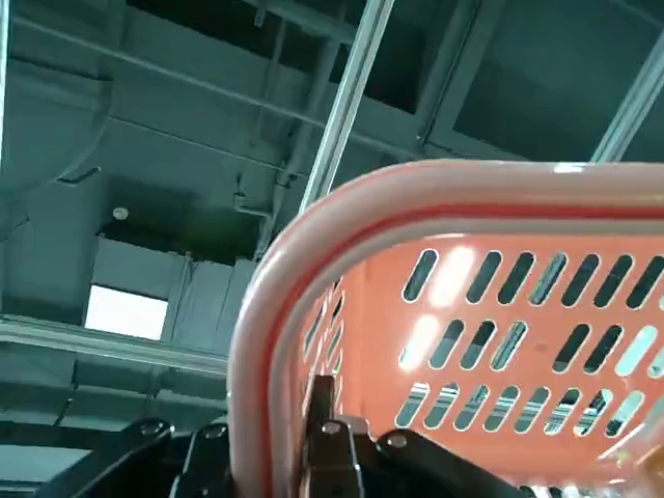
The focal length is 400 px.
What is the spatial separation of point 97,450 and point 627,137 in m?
1.089

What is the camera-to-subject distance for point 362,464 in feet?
0.317

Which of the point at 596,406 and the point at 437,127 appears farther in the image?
the point at 437,127

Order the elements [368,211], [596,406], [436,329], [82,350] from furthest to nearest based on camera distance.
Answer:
1. [82,350]
2. [596,406]
3. [436,329]
4. [368,211]

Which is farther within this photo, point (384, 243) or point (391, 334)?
point (391, 334)

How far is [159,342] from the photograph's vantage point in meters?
0.896

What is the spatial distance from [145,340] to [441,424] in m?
0.815

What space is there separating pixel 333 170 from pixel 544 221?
73.8 cm

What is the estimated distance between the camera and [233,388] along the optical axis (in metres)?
0.084

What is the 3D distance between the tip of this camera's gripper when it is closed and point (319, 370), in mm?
10

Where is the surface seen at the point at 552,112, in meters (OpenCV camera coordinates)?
(1.512, -0.954, 2.749)

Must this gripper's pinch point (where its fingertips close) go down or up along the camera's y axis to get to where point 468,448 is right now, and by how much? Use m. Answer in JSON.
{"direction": "down", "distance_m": 0.060}

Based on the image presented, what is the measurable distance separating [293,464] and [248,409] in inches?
0.76

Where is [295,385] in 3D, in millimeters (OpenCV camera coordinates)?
(-8, 30, 89)

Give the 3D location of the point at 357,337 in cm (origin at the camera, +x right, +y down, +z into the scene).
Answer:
(1.4, 5.0, 22.9)

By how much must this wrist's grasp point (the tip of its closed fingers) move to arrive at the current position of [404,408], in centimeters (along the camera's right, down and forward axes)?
(5.5, 4.8, 10.5)

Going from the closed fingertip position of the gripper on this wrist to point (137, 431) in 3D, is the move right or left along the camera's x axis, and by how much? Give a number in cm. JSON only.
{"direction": "left", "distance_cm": 4.3}

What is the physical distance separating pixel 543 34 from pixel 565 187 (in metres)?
3.118

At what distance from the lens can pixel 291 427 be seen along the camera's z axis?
0.294 feet

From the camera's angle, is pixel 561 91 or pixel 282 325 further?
pixel 561 91

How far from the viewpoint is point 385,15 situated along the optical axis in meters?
0.711

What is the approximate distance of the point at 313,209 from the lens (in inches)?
3.22

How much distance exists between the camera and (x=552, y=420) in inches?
10.31

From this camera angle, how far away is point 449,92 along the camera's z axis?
8.513 ft

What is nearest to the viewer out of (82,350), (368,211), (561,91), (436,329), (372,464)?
(368,211)

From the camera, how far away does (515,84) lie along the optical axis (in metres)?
2.647

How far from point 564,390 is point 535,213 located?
0.706ft
